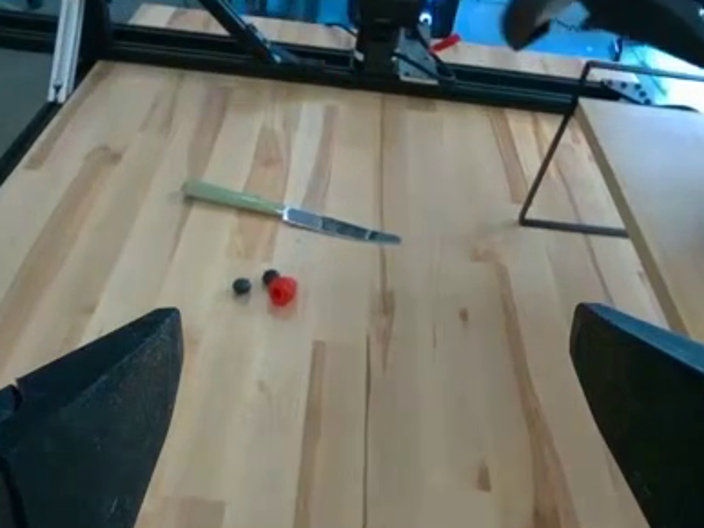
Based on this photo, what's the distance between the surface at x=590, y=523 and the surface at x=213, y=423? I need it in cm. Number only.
26.3

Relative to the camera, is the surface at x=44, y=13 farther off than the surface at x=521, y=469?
Yep.

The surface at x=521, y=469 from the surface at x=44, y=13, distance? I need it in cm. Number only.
79.9

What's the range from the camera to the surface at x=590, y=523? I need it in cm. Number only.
40.1

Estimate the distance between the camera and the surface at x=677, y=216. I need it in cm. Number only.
40.3

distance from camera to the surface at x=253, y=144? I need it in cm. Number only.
65.2

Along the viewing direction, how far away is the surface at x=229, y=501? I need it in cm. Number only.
38.0

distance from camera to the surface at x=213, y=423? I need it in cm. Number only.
41.6

